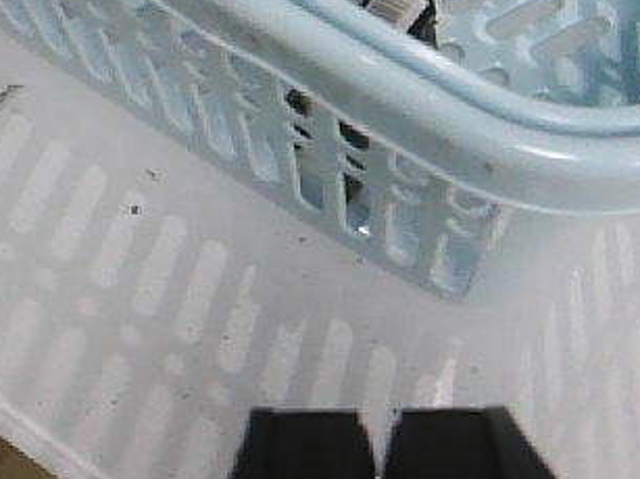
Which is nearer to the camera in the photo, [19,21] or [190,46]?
[190,46]

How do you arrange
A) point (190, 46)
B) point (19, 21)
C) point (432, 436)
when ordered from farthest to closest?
point (19, 21)
point (190, 46)
point (432, 436)

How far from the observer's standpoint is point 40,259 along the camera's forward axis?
39.1 centimetres

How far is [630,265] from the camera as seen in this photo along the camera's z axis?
1.287ft

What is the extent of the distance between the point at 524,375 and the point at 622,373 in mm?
36

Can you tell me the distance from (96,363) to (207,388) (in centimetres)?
4.1

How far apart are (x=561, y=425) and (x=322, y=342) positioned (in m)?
0.091

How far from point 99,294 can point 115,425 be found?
0.163 ft

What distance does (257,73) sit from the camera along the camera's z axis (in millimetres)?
292

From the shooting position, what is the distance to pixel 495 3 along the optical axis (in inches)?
17.02

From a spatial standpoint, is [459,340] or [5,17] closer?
[459,340]

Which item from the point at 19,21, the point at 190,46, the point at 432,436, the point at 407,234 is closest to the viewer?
the point at 432,436

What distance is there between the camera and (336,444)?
107 mm

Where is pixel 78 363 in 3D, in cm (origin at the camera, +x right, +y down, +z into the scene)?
(-8.7, 4.5, 37.6)

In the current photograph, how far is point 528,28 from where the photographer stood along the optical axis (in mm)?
427

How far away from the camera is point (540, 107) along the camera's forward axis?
205 millimetres

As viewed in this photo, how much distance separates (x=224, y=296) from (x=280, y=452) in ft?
0.922

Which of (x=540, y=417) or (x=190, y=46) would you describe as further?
(x=540, y=417)

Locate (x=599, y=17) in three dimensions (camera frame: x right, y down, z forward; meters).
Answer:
(0.119, -0.094, 0.430)

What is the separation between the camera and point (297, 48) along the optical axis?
21.5 cm

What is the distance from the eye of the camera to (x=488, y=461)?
0.104 metres

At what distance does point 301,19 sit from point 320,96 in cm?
1.8

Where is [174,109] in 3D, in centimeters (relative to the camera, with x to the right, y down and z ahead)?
(-5.3, -4.8, 37.8)
